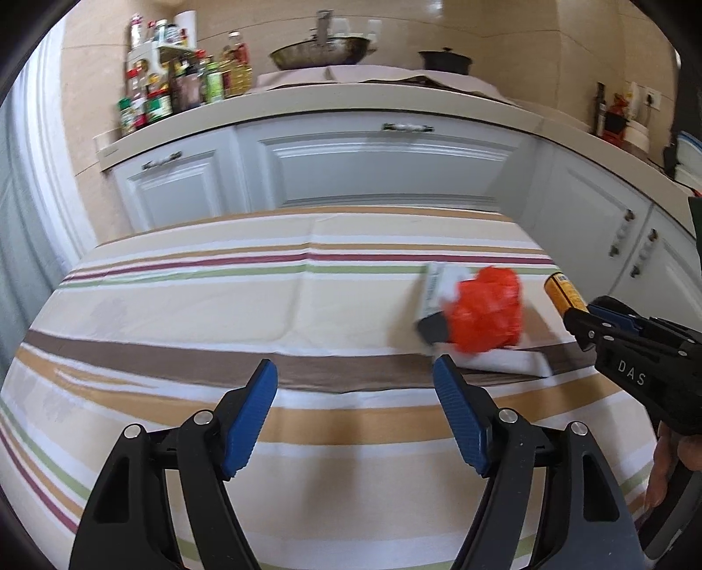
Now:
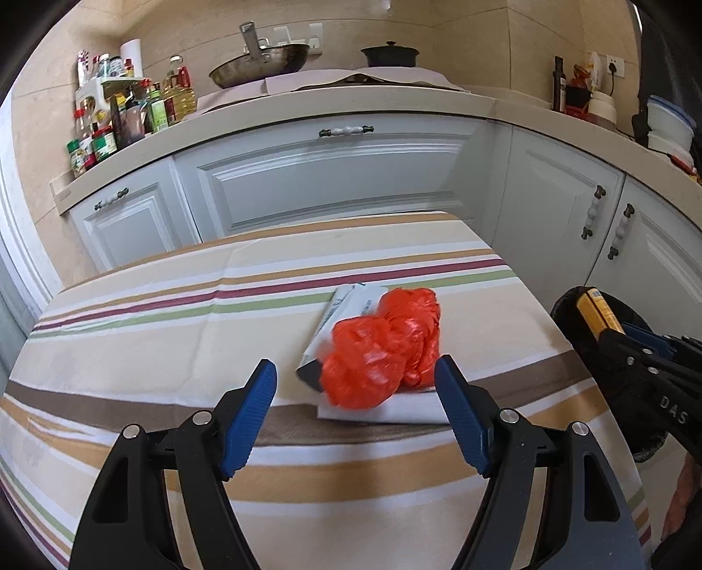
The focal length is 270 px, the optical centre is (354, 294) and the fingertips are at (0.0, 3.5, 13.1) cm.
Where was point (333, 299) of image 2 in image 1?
[428, 271]
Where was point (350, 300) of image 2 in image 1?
[443, 273]
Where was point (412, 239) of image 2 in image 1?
[479, 232]
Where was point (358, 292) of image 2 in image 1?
[449, 268]
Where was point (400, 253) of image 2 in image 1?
[472, 243]
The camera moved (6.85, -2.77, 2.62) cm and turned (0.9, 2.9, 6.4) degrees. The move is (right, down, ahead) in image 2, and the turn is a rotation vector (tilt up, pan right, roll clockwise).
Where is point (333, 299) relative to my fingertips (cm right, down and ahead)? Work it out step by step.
In image 1: (428, 271)
Lens distortion: small
With the camera's turn undone = (428, 271) rotated by (-0.9, -2.9, -6.4) degrees = (411, 268)
Parallax in x = 411 - 333 = 78 px
Pixels from centre = 411 - 354 = 57 px
Depth = (focal length * move right - pixels from centre * move ahead) / parallax = (270 * 6.85 - 57 * 2.62) / 78 = (1849.5 - 149.34) / 78 = 1700.16 / 78 = 21.8 cm
Right of the camera = (x - centre x) * depth / focal length = (333 - 354) * 21.8 / 270 = -1.7 cm
Down from the camera = (y - centre y) * depth / focal length = (299 - 294) * 21.8 / 270 = 0.4 cm
Offset = (right, down, depth) - fingertips = (-1.7, 0.4, 21.8) - (0.0, 3.5, 13.1) = (-1.7, -3.1, 8.7) cm
Between the fingers? no
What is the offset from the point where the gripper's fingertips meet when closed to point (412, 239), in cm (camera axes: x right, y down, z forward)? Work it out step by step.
In image 1: (479, 232)
Lens distortion: too large to triangulate
Depth by eye ~ 29.2 cm
Right of the camera ~ 6.4 cm
Down from the camera ~ -6.2 cm
Offset = (right, down, depth) - fingertips = (6.4, -6.2, 29.2) - (0.0, 3.5, 13.1) = (6.4, -9.7, 16.1) cm
Between the fingers? no
